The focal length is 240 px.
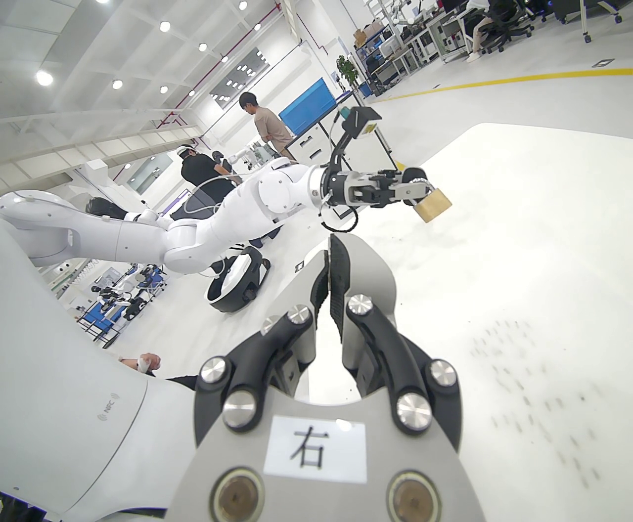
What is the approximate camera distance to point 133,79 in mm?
4163

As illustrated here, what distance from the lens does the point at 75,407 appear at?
27.1cm

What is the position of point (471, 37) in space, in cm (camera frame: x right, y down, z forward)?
(243.8, -333.2, 348.7)

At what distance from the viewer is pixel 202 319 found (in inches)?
118.78

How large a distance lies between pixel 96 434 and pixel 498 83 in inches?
143.83

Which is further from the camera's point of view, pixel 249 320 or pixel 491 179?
pixel 249 320

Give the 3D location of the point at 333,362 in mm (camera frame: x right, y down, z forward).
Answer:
(25, 186, 374)

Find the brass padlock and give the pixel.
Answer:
[432,204]

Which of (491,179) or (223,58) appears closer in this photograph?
(491,179)

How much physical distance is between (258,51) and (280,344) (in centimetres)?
739.6

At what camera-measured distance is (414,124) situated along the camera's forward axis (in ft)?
10.254

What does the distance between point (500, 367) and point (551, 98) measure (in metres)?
2.413

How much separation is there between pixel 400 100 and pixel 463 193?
499.7 cm

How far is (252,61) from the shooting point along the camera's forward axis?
557.7cm

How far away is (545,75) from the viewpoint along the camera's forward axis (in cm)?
186.4

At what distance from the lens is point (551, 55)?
2032 mm

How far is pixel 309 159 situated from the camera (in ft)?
6.737

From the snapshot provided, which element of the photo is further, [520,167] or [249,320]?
[249,320]
